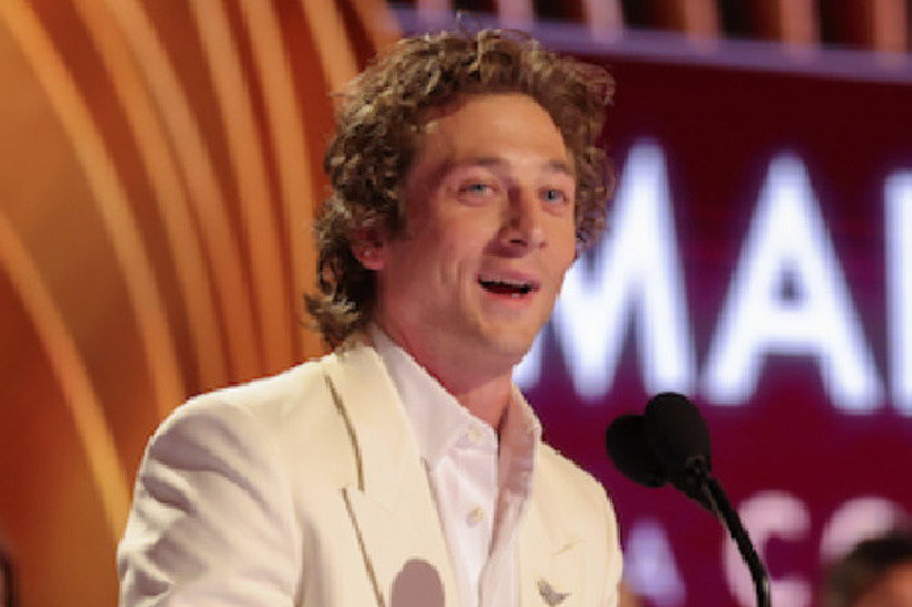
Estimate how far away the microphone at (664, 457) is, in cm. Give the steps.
Opposite edges: (609, 425), (710, 508)
Real size across the line of sight ≈ 8.6 cm
Size in pixels = √((710 − 609)² + (508 − 425)²) = 131 px
Focal length ≈ 10040 px
Depth = focal length × real size ÷ size in pixels = 10040 × 8.6 ÷ 131 = 659.1 cm
